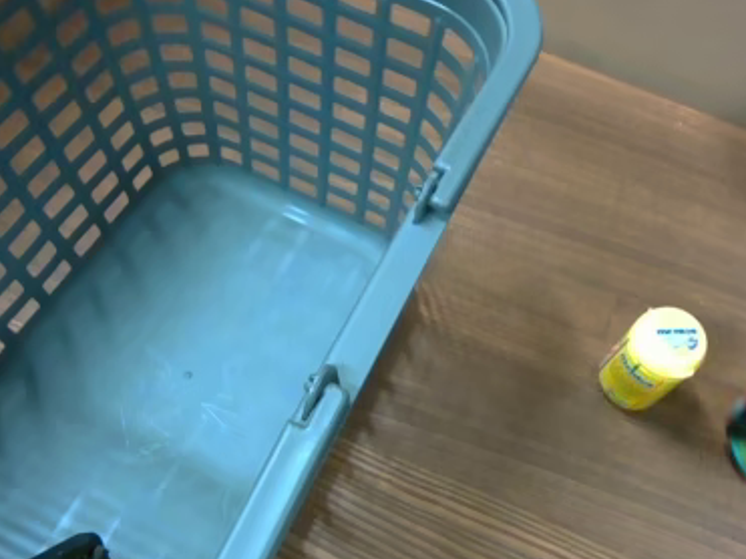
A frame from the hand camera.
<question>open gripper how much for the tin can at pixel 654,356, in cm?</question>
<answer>5.1 centimeters</answer>
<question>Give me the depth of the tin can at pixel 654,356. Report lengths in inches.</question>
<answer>Roughly 19.0 inches from the viewpoint.</answer>
